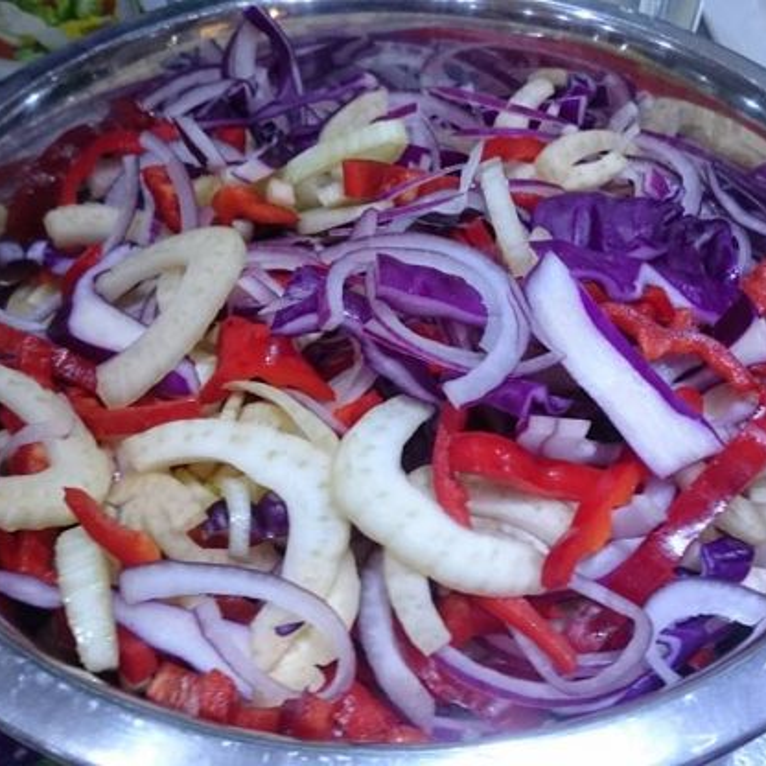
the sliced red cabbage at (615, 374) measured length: 0.063 meters.
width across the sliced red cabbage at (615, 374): 0.016 meters.
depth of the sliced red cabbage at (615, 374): 0.470 meters.
